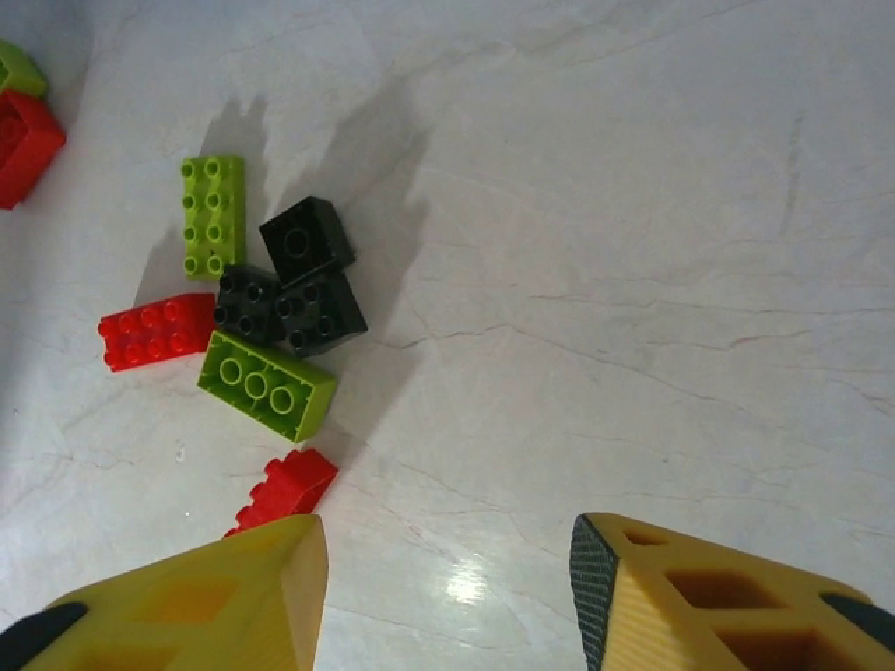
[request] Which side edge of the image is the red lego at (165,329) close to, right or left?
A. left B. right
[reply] A
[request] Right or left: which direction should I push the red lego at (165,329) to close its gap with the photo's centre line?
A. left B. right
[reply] B
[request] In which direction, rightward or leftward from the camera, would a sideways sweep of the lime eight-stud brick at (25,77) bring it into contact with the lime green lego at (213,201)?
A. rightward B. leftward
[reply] A
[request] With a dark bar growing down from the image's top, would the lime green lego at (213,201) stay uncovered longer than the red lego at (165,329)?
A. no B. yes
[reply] A
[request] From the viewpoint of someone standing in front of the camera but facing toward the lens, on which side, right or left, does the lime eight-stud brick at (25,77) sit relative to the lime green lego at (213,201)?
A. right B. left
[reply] A
